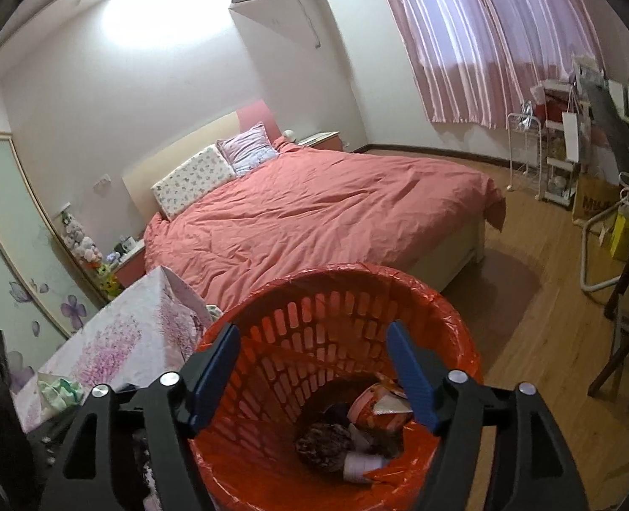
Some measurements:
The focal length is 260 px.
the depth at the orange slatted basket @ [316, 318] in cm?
33cm

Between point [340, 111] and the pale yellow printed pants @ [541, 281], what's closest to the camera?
no pale yellow printed pants in view

